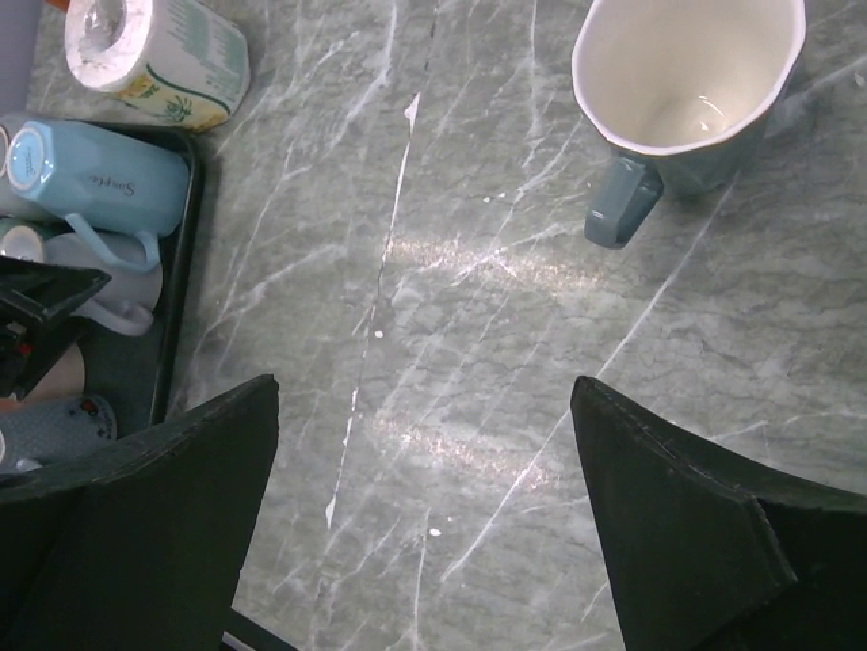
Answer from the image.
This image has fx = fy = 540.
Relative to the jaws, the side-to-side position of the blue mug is 26.2 cm to the left.
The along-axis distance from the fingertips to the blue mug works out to 26.0 cm.
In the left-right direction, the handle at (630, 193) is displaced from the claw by 8.2 cm to the right.
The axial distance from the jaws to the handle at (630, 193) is 10.2 cm.
